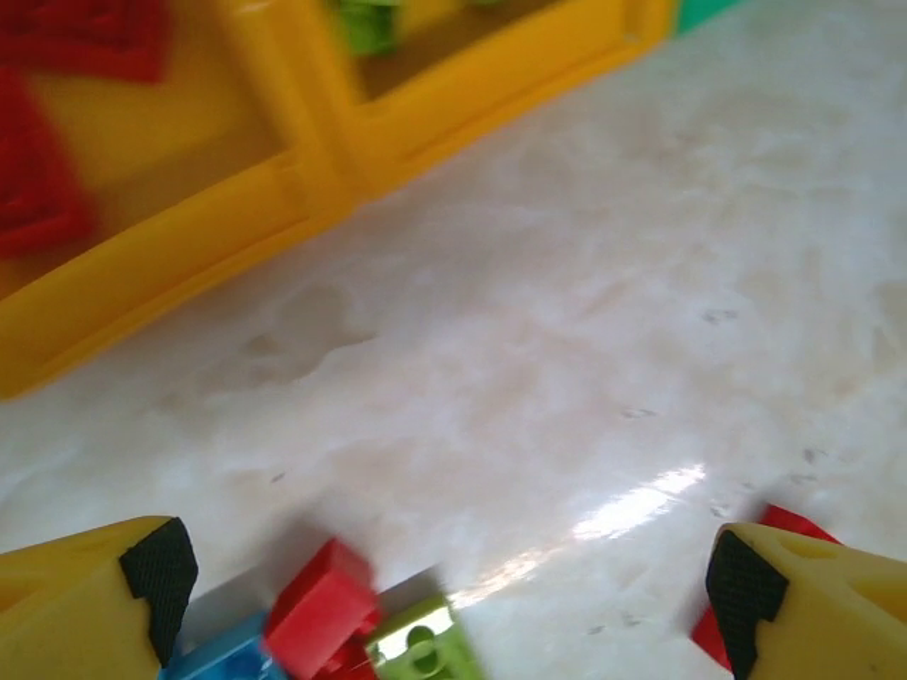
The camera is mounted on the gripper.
**Question:** After a 180-degree roll of the camera about its lens axis, is the green brick located at x=420, y=643 pictured to the right or left of the red lego located at x=115, y=38?
1: right
2: left
**Answer:** 2: left

**Question:** Tapping the green brick located at x=420, y=643 on its left side as the camera sees it: will that move the green brick located at x=420, y=643 away from the red lego located at x=115, y=38?
1: yes
2: no
**Answer:** 1: yes

